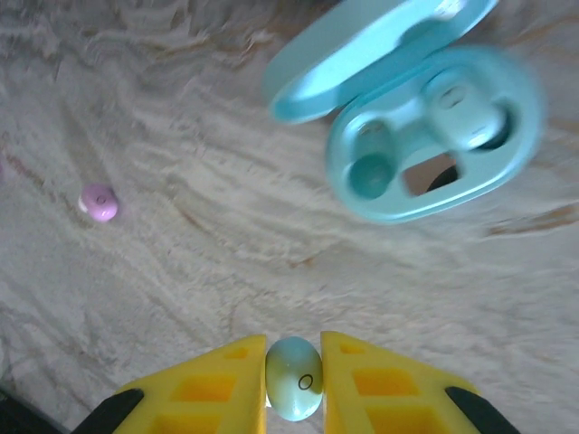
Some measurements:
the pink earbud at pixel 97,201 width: 2 cm
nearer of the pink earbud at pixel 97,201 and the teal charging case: the teal charging case
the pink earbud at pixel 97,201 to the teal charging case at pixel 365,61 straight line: 15 cm
